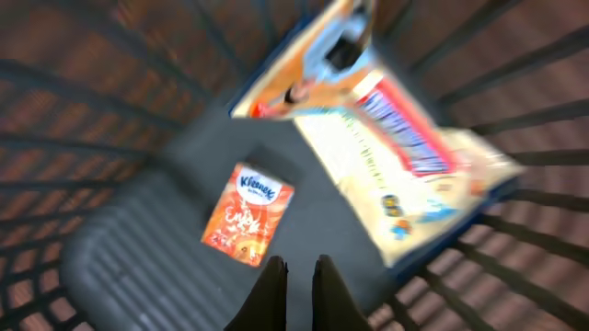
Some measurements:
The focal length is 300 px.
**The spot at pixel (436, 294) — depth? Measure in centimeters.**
22.5 cm.

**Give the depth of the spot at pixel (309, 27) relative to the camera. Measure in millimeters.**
202 mm.

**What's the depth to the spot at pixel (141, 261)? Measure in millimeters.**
276 mm.

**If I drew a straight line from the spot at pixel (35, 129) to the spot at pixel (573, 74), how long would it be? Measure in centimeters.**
26.9 cm.

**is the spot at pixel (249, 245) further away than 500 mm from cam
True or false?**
False.

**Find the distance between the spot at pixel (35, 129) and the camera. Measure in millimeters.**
146 mm.

